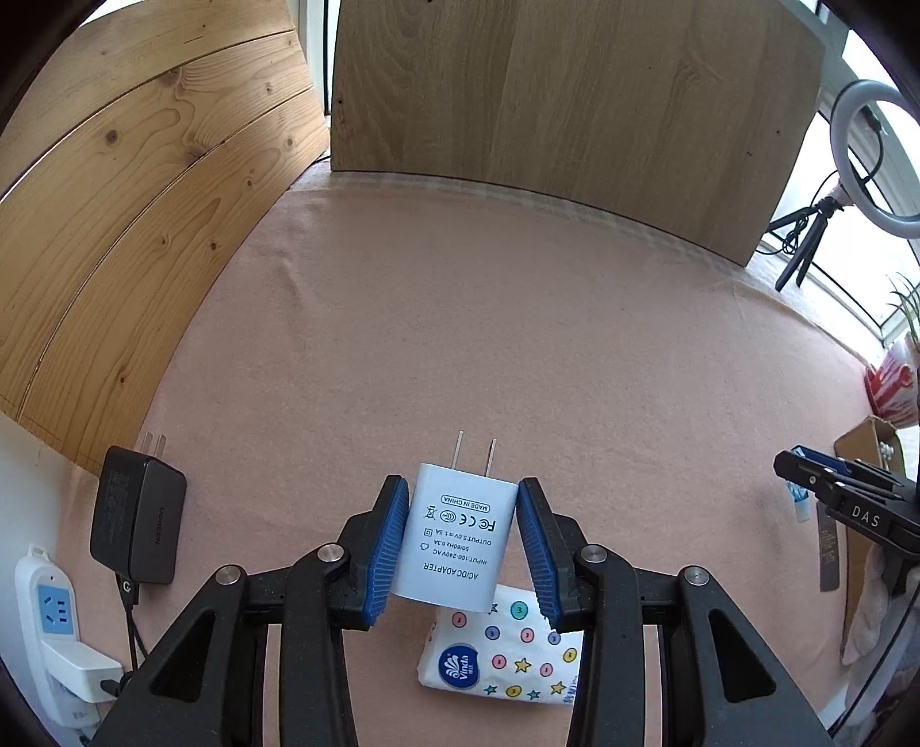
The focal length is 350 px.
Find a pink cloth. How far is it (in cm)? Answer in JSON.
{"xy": [517, 345], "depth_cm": 22.5}
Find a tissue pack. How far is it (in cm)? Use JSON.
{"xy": [505, 655], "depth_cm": 11.3}
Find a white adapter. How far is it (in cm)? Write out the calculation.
Location: (455, 540)
Edge pixels: (409, 509), (509, 531)
Size in pixels = sqrt((509 - 409)^2 + (531 - 509)^2) = 102 px
True size ≈ 3.3 cm
Distance = focal length * true size / size in pixels = 350 * 3.3 / 102 = 11.3 cm
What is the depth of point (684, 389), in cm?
22.8
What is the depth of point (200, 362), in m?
0.188
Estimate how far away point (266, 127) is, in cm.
23.3
